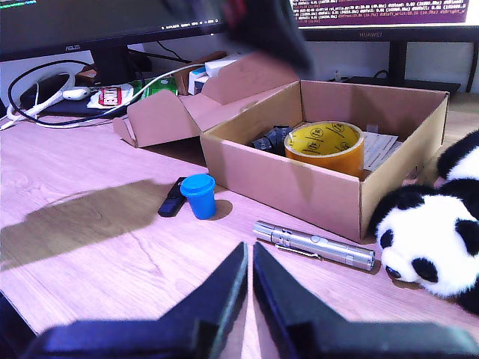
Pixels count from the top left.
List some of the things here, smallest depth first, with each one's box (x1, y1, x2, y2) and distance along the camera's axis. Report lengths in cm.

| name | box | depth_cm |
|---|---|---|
| panda plush toy | [369, 130, 479, 315] | 23.8 |
| cardboard box | [201, 81, 448, 242] | 29.2 |
| silver flashlight | [253, 221, 375, 271] | 30.4 |
| blue cup | [180, 174, 216, 220] | 35.3 |
| black usb stick | [158, 177, 186, 218] | 40.0 |
| yellow tape roll | [284, 122, 364, 178] | 41.4 |
| computer monitor | [290, 0, 479, 92] | 44.0 |
| cardboard box | [113, 54, 297, 147] | 45.0 |
| computer monitor | [0, 0, 223, 85] | 70.0 |
| green packet | [129, 76, 178, 99] | 74.2 |

